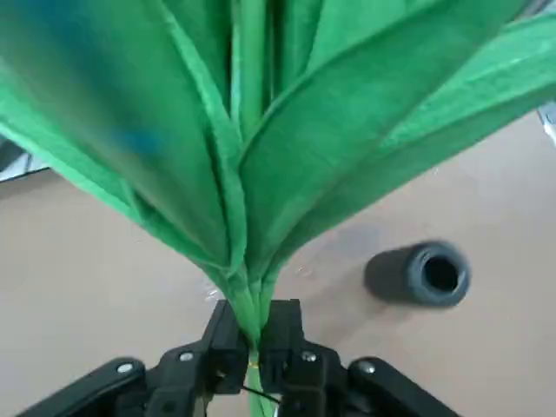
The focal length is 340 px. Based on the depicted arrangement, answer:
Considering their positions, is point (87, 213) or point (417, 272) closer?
point (417, 272)

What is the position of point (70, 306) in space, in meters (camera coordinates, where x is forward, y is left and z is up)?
(0.586, 0.369, -0.166)

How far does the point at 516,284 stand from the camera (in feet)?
2.13

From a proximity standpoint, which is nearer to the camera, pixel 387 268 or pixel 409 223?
pixel 387 268

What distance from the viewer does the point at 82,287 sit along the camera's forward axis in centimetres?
59.4

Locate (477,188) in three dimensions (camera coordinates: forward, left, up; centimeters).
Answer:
(68.6, -40.4, 4.9)

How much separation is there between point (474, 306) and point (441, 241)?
5.29 inches

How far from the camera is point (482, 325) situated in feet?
2.07

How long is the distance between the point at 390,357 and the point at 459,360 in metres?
0.13

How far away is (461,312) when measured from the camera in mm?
632

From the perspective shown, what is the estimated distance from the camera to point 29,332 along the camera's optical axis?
0.57 metres

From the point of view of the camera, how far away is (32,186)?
62.4 centimetres

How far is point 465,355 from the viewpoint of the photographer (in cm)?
61.7

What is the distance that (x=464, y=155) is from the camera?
0.70 meters

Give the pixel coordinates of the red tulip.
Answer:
(261,174)

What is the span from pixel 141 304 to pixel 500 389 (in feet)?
2.20

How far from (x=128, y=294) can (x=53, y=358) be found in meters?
0.16

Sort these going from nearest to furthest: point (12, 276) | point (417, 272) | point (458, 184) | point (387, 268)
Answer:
point (417, 272)
point (387, 268)
point (12, 276)
point (458, 184)
